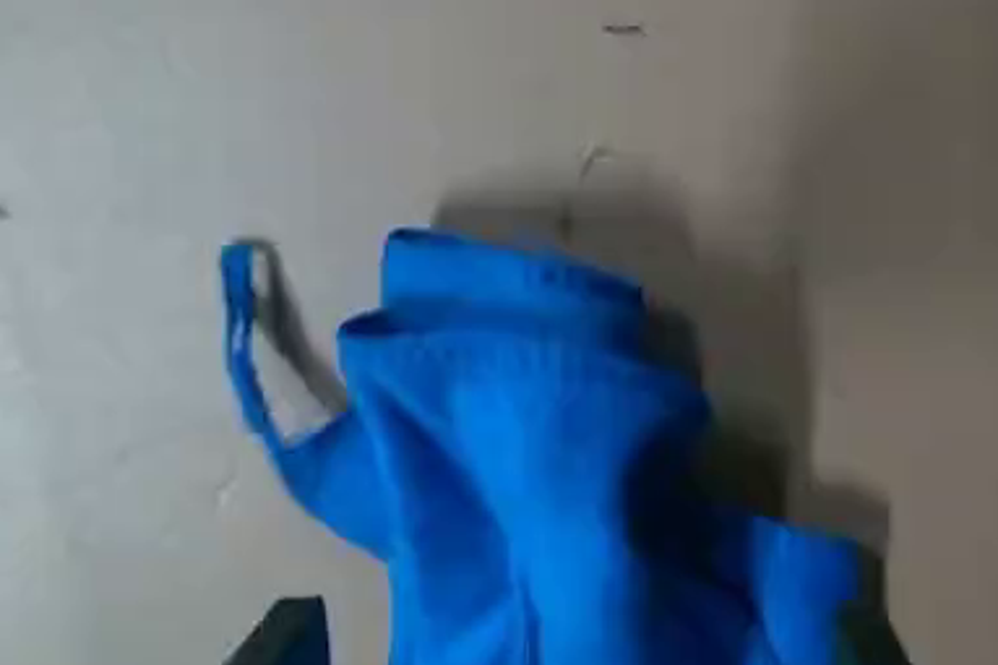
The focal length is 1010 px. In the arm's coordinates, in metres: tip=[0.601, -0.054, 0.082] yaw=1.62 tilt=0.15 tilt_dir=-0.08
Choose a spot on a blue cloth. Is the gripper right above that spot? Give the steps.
Blue cloth: at (561, 556)
Where the gripper would land: (602, 496)
Error right in the picture ≈ -0.009 m
Error up in the picture ≈ -0.015 m
Picture right, in the arm's axes = (cos(yaw), sin(yaw)) = (cos(1.62), sin(1.62)) = (-0.049, 0.999)
Picture up, in the arm's axes = (-sin(yaw), cos(yaw)) = (-0.999, -0.049)
Move = error right × picture right + error up × picture up = -0.009 × (-0.049, 0.999) + (-0.015) × (-0.999, -0.049) = (0.015, -0.008) m
Goal = tip + move = (0.601, -0.054) + (0.015, -0.008) = (0.616, -0.062) m
Length of the move = √(0.015² + (-0.008)²) = 0.017 m
Lined up (within 0.02 m)? 0.017 < 0.02, so yes
